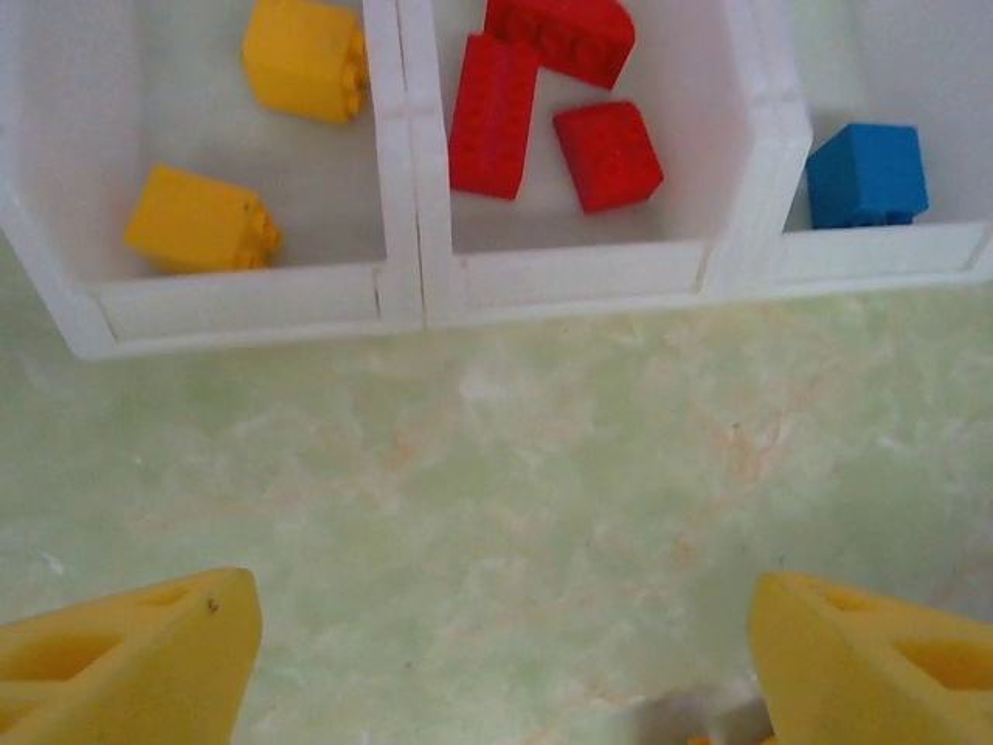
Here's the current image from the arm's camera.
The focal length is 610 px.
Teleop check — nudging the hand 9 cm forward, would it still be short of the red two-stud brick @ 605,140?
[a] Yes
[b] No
a
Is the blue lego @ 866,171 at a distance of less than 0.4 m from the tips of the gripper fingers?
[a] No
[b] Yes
b
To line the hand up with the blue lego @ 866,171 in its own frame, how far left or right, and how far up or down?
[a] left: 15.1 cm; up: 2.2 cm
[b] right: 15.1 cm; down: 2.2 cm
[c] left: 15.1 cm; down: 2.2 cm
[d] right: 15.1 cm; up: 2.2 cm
d
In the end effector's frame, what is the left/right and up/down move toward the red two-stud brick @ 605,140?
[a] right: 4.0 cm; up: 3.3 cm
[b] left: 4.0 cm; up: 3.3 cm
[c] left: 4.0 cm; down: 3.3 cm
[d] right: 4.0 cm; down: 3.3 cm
a
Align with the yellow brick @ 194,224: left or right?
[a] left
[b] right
a
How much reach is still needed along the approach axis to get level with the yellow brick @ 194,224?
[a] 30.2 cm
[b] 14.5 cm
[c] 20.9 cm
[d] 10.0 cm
b
